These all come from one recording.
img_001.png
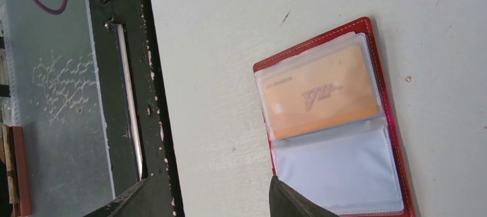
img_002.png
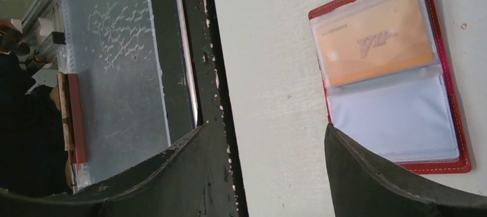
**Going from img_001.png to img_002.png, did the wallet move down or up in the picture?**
up

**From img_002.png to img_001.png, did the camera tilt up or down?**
up

